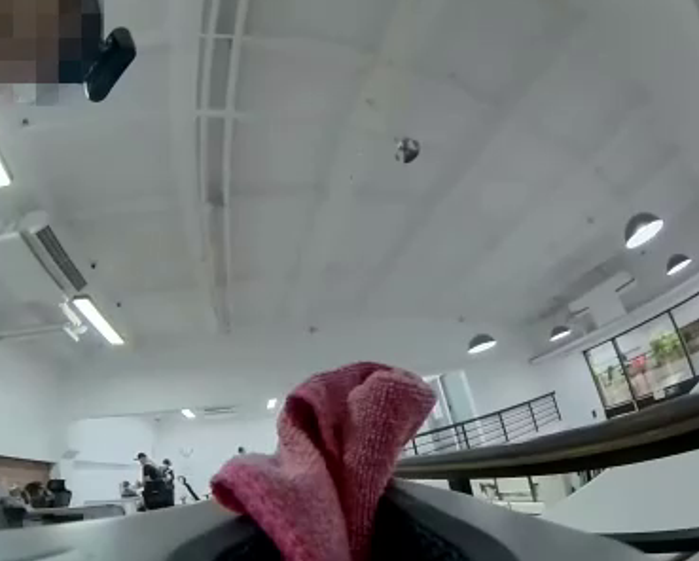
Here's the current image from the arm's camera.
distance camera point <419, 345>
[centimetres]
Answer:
Maybe 536.2cm.
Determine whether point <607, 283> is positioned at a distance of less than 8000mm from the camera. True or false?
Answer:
True
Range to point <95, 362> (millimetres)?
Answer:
I'd estimate 3485mm.
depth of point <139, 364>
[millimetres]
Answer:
Close to 3727mm.
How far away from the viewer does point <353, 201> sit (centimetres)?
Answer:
Roughly 314.7cm.
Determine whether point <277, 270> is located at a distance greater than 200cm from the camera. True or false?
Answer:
True
